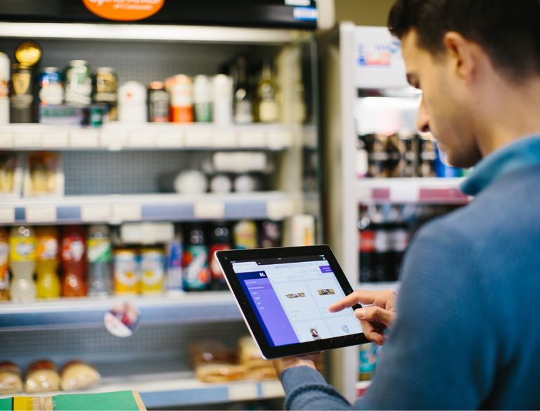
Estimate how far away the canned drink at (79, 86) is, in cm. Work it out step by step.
Edges: (78, 59), (78, 106)
Physical span ≈ 19.0 cm
Span in pixels = 106 - 59 = 47 px
Focal length ≈ 620 px
Distance from the camera = focal length · physical span / span in pixels = 620 · 19.0 / 47 = 250.6 cm
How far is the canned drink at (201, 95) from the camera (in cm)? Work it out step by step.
Edges: (200, 74), (203, 122)
Physical span ≈ 20.8 cm
Span in pixels = √((203 - 200)² + (122 - 74)²) = 48 px
Distance from the camera = focal length · physical span / span in pixels = 620 · 20.8 / 48 = 268.7 cm
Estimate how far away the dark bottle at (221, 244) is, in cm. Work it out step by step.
Edges: (221, 223), (218, 290)
Physical span ≈ 29.7 cm
Span in pixels = √((221 - 218)² + (290 - 223)²) = 67 px
Distance from the camera = focal length · physical span / span in pixels = 620 · 29.7 / 67 = 274.8 cm
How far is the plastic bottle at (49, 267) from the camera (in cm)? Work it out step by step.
Edges: (46, 226), (48, 299)
Physical span ≈ 30.0 cm
Span in pixels = √((48 - 46)² + (299 - 226)²) = 73 px
Distance from the camera = focal length · physical span / span in pixels = 620 · 30.0 / 73 = 254.8 cm
